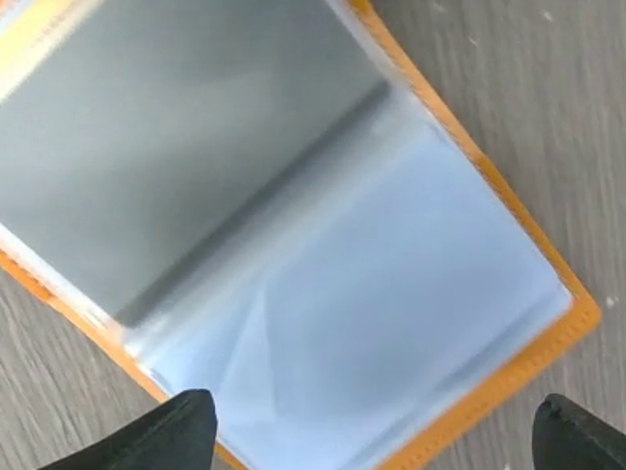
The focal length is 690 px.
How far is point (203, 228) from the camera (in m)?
0.158
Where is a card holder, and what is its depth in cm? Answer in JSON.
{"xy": [185, 141], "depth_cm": 15.1}
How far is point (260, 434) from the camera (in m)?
0.177
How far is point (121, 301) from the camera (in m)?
0.161
